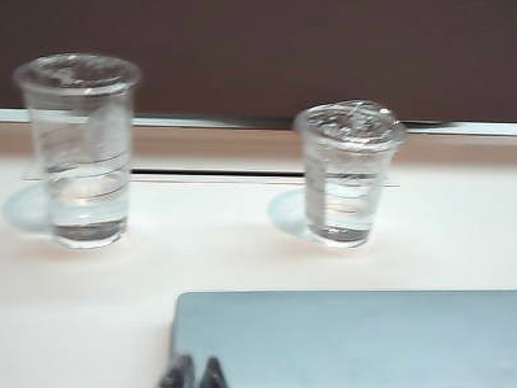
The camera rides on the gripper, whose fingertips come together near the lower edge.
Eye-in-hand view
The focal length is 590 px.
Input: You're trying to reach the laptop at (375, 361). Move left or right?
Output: Should be right.
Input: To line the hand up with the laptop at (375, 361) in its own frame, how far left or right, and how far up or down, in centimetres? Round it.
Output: Move 8 centimetres to the right and 22 centimetres down.
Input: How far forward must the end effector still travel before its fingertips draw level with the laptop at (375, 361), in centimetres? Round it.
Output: Roughly 19 centimetres ahead of the tips.
